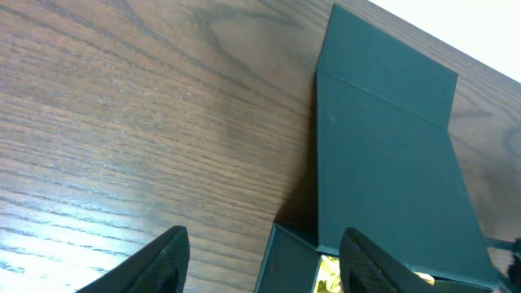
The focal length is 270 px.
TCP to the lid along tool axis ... 123 mm.
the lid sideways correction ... 118 mm right.
